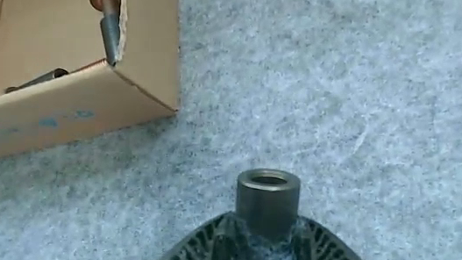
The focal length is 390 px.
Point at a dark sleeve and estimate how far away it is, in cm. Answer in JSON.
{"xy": [269, 201], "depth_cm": 10.7}
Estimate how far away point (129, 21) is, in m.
0.179
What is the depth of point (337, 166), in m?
0.174
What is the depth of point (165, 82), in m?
0.202
